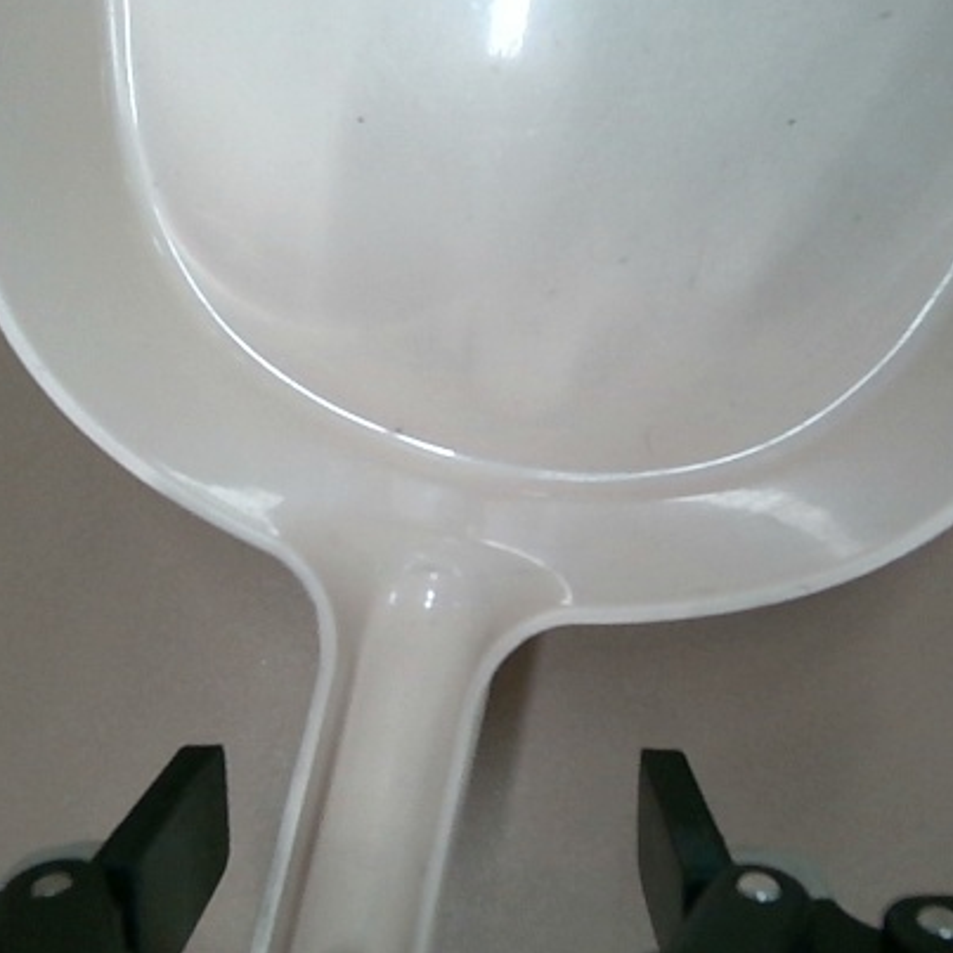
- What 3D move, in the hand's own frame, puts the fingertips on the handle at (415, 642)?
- Left by 0.4 centimeters; up by 2.7 centimeters; forward by 2.2 centimeters.
